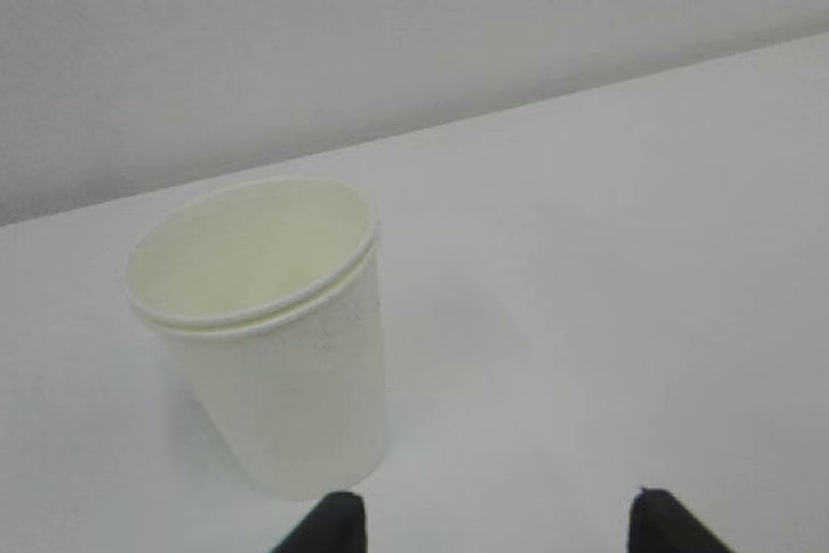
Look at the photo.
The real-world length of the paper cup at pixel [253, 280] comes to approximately 9.4 centimetres.
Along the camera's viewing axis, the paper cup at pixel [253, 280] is 23.3 centimetres out.
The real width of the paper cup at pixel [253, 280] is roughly 5.5 centimetres.
